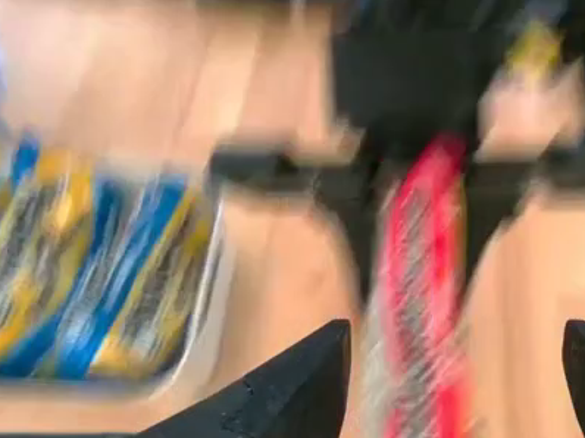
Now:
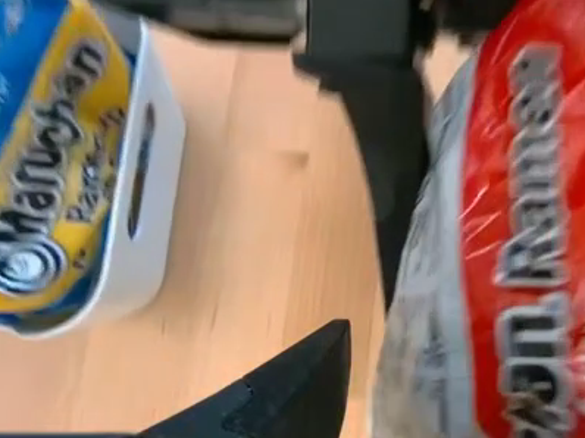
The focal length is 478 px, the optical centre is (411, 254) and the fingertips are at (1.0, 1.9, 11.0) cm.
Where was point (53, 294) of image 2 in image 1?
[154, 364]
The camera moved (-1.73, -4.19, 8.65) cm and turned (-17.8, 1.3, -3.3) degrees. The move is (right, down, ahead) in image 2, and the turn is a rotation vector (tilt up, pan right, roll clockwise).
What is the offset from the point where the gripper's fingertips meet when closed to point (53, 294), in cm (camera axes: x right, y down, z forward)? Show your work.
In image 1: (154, 364)
Lens distortion: small
Without the rotation = (154, 364) rotated by (17.8, -1.3, 3.3) degrees = (143, 199)
Shift in y = 199 - 294 = -95 px
Pixels from centre = 199 - 254 = -55 px
Depth = (focal length · move down - pixels from centre · move ahead) / shift = (478 · (-4.19) - (-55) · 8.65) / (-95) = (-2002.82 - (-475.75)) / (-95) = -1527.07 / (-95) = 16.1 cm
Right of the camera ≈ -12.3 cm
Down from the camera ≈ 1.4 cm
From the fingertips = (right, down, depth) - fingertips = (-12.3, 1.4, 16.1) - (1.0, 1.9, 11.0) = (-13.3, -0.5, 5.1) cm
Would the fingertips close on that exact spot? no
